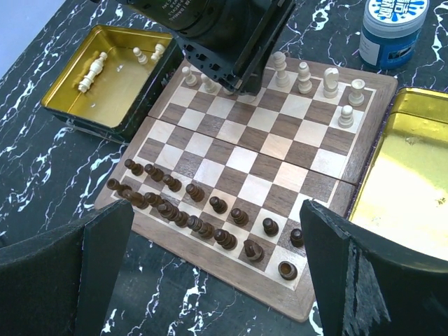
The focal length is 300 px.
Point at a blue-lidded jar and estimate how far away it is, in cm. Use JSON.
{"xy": [393, 17], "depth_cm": 32.6}
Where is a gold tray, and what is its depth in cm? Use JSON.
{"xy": [440, 201], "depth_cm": 30.1}
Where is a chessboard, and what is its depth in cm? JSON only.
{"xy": [261, 150], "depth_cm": 35.4}
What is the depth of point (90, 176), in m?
0.443
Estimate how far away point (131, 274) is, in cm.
36.4
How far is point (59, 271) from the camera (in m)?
0.086
